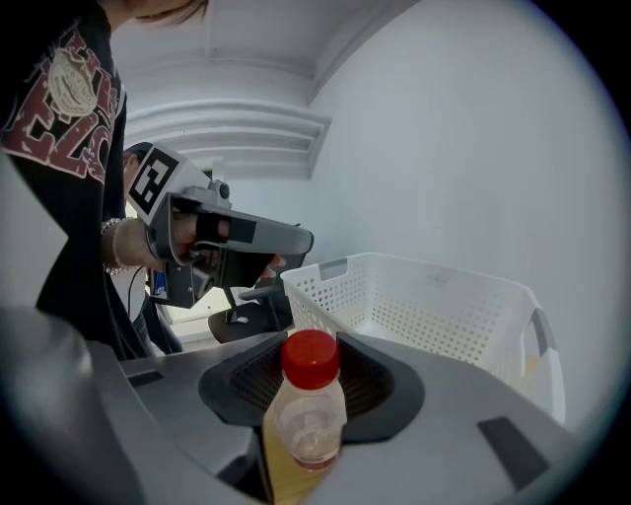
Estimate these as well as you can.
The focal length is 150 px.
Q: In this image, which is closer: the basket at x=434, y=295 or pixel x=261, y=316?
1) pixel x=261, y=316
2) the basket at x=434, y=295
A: 2
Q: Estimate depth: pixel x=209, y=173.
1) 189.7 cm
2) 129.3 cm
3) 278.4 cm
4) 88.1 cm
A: 2
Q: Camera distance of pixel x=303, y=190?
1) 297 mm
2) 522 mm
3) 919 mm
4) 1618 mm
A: 4
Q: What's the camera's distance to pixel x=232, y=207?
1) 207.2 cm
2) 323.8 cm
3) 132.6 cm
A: 3
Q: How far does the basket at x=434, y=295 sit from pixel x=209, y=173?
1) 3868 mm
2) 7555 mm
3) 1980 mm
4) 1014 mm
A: 3
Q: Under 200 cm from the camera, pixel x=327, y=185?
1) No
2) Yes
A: 2
